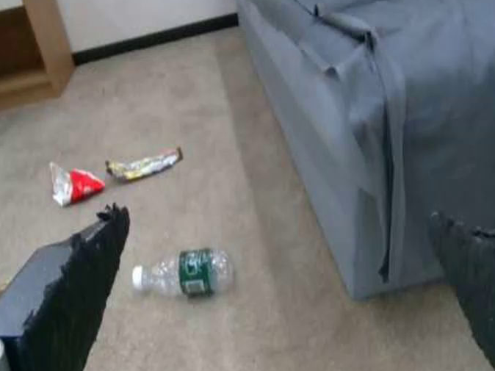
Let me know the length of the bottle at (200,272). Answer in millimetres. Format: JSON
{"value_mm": 181}
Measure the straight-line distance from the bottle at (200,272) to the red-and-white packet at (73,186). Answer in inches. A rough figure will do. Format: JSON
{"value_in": 19}
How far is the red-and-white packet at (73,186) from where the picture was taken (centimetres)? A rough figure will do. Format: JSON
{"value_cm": 90}
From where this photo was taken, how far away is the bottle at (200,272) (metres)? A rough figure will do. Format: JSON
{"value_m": 0.61}
